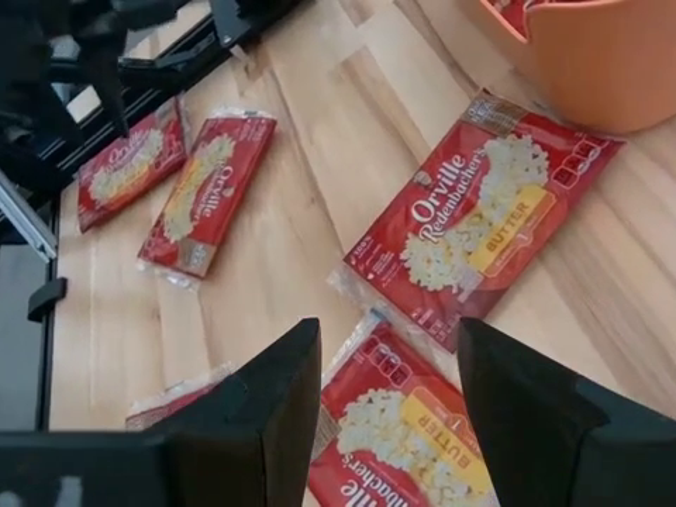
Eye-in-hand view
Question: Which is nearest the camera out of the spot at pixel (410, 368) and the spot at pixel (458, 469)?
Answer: the spot at pixel (458, 469)

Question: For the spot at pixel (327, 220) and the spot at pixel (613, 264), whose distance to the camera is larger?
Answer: the spot at pixel (327, 220)

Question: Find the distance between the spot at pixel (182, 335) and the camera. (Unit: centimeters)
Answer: ~38.8 cm

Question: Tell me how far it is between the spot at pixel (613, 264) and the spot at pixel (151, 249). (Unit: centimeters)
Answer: ~38.0 cm

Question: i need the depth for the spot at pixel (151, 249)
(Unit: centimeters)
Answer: ~43.7 cm

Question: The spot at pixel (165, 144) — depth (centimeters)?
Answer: ~49.1 cm

